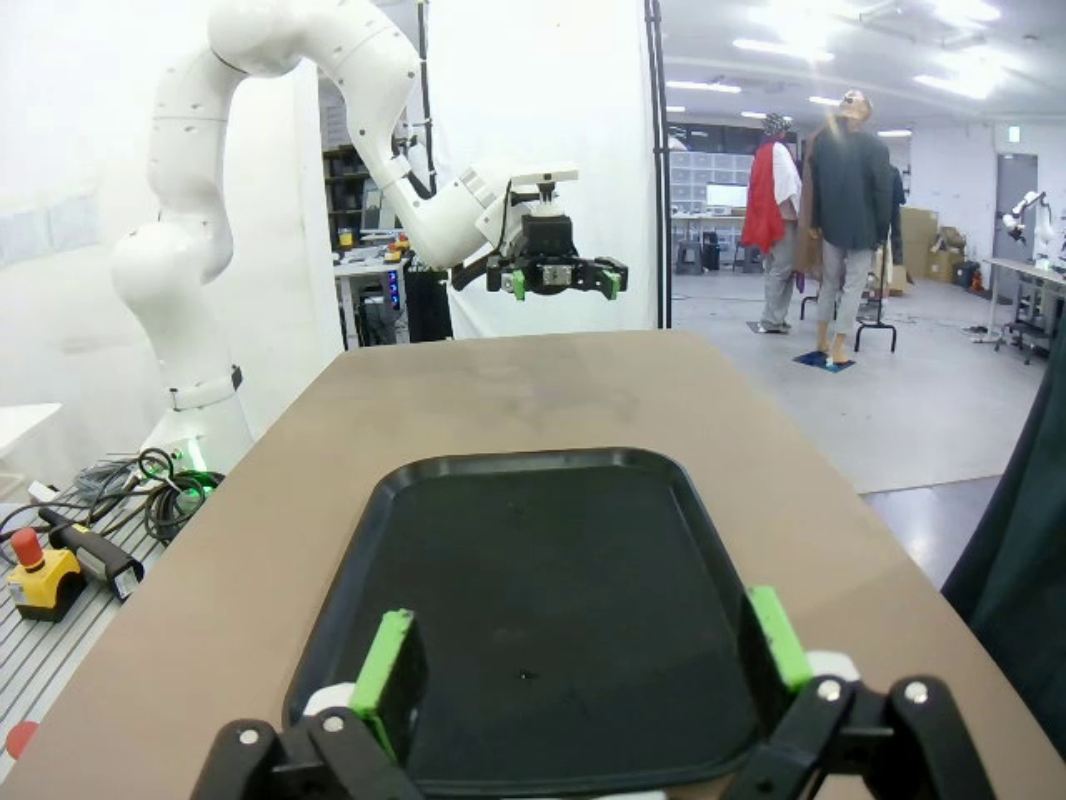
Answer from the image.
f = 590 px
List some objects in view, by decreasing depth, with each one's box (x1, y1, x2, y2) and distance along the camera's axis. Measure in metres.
cardboard box: [901, 207, 938, 280]; 5.976 m
cardboard box: [926, 252, 964, 283]; 5.971 m
cardboard box: [939, 227, 968, 252]; 5.741 m
computer monitor: [706, 183, 748, 208]; 5.678 m
clothed mannequin: [741, 113, 801, 333]; 3.923 m
clothed mannequin: [811, 92, 893, 363]; 3.180 m

